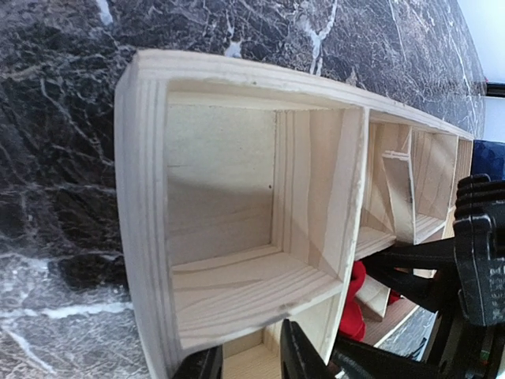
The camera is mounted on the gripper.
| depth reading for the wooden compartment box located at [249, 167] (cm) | 13 |
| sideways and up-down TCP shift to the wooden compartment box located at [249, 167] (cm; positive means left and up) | (0, 4) |
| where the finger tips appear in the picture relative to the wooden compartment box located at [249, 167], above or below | below |
